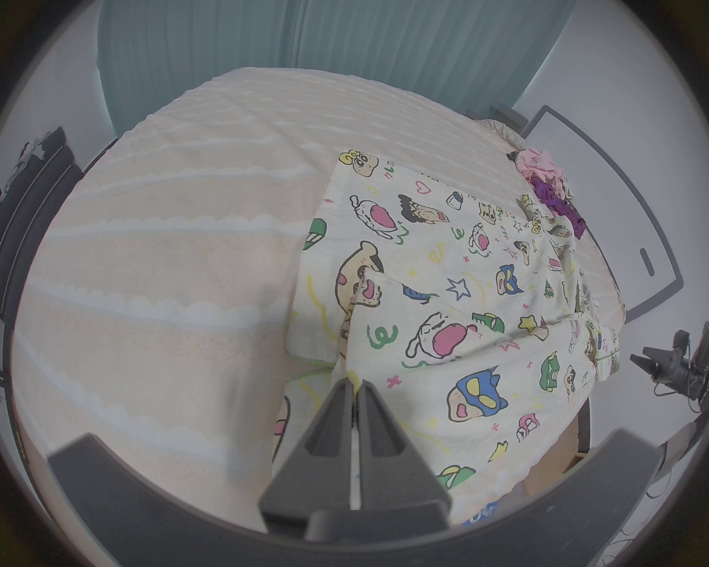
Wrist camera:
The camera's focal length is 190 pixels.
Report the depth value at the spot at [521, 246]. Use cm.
Looking through the camera, the spot at [521, 246] is about 23.3 centimetres away.
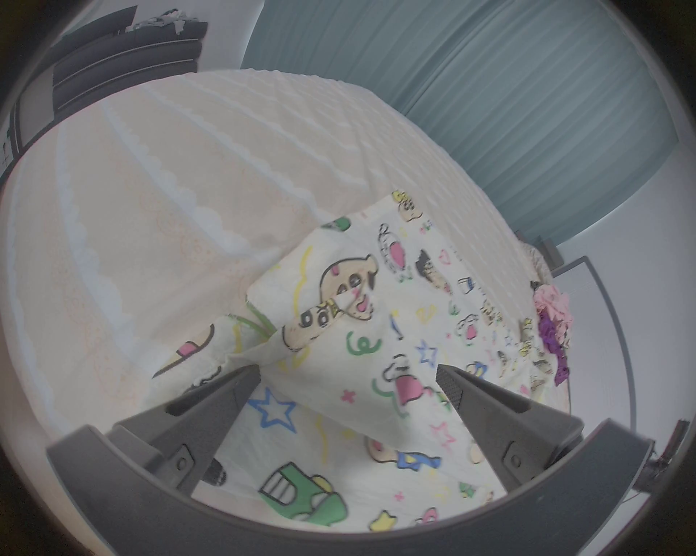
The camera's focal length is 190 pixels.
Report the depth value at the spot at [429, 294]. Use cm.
Looking through the camera, the spot at [429, 294] is about 18.2 centimetres away.
